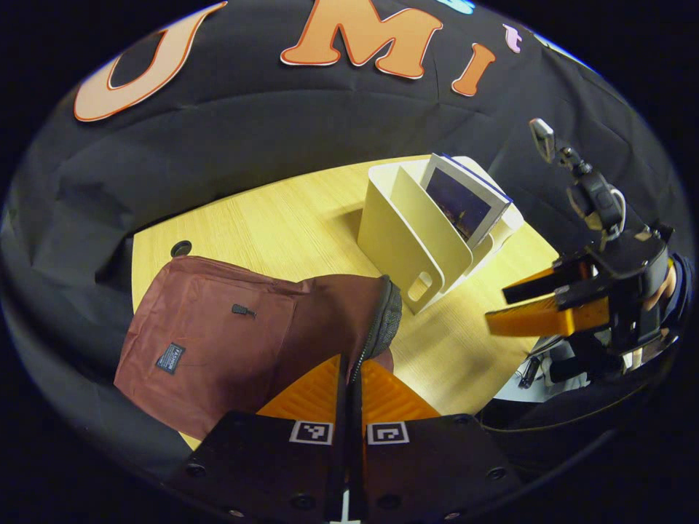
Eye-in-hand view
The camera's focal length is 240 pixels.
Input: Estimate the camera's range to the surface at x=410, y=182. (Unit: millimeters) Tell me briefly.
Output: About 425 mm from the camera.
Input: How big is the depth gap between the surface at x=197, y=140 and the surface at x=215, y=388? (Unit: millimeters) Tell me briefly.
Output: About 118 mm.
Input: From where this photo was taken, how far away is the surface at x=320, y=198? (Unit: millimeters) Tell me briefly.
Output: Estimated at 610 mm.
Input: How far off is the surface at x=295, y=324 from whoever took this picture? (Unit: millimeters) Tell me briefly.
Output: Estimated at 308 mm.
